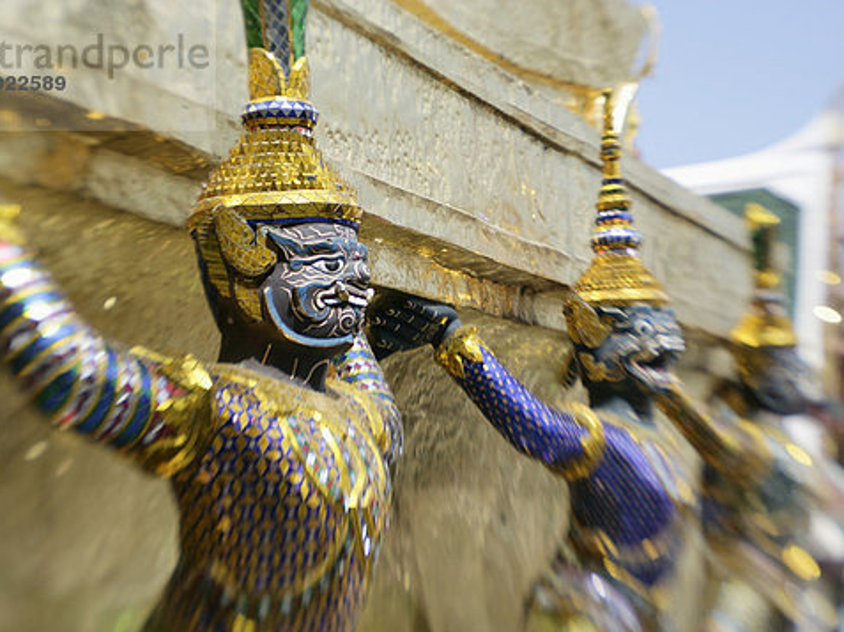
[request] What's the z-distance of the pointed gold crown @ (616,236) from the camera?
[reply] 254.7 cm
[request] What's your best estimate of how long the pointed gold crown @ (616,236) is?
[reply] 40.0 cm
